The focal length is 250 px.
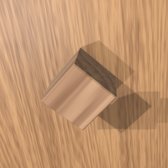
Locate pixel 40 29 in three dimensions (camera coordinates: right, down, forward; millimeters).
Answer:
(-25, -32, 149)

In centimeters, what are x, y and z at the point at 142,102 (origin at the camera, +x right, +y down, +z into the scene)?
(3.9, 1.2, 16.3)

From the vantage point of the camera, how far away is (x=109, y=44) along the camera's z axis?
149mm

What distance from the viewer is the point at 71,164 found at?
0.630ft

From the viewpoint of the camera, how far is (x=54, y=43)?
15.2 cm

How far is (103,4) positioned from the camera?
0.457ft

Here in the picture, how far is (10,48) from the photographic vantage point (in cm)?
15.6

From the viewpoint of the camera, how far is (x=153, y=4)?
13.6 centimetres

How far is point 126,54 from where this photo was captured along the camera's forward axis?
150 millimetres

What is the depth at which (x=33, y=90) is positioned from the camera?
167mm

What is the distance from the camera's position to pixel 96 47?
150 mm
